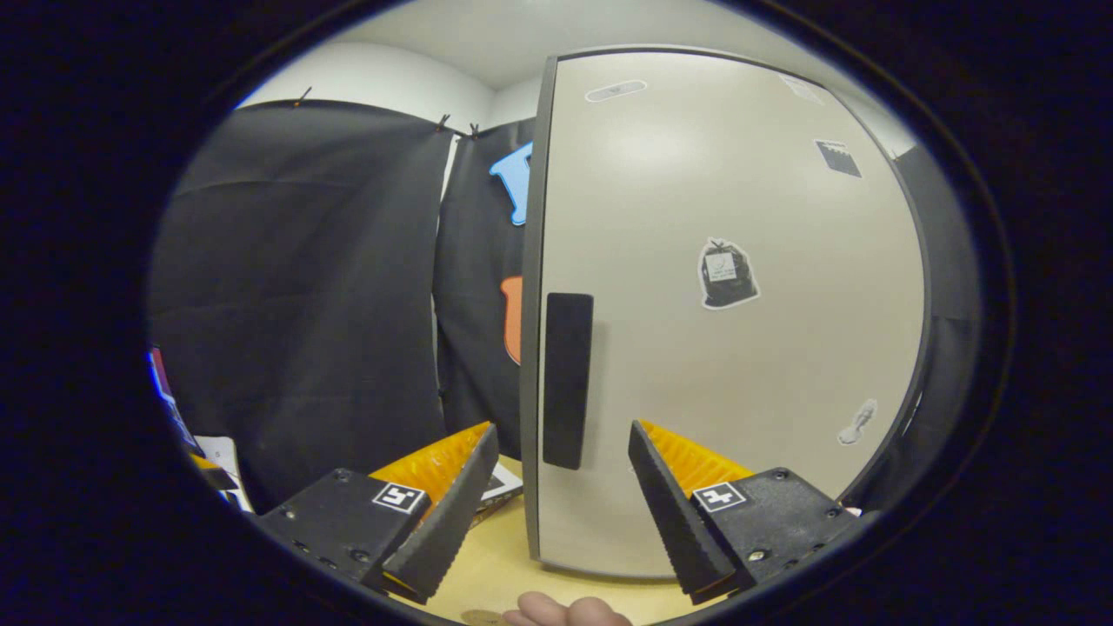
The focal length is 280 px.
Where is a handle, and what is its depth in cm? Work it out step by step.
Pixel: (569, 309)
Edges: (544, 379), (587, 382)
Apparent span = sqrt((587 - 544)^2 + (382 - 379)^2) = 43 px
Actual span ≈ 2.7 cm
Depth = focal length * actual span / apparent span = 280 * 2.7 / 43 = 17.6 cm
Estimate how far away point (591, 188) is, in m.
0.19
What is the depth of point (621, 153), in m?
0.18
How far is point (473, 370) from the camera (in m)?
0.84
